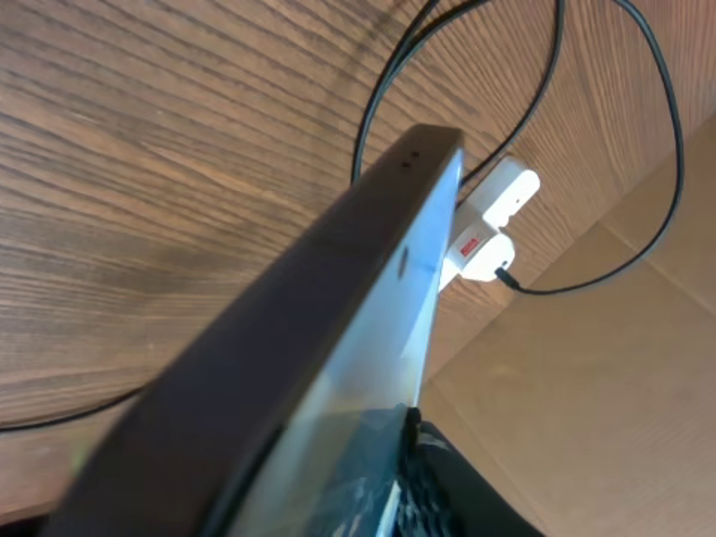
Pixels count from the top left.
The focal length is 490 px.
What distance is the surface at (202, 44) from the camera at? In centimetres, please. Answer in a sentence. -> The camera is 20.3 cm from the surface at (202, 44).
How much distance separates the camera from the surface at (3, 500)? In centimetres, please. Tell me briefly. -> About 36.2 cm.
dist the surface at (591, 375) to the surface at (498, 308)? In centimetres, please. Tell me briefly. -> Straight line: 16.6 cm.
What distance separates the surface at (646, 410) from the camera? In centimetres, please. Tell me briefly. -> Depth: 69.6 cm.
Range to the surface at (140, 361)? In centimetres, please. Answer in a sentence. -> That's 33.9 cm.
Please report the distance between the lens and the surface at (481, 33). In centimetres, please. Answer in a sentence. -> I'd say 30.3 cm.
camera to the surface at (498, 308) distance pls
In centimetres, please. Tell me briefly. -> Roughly 79.7 cm from the viewpoint.
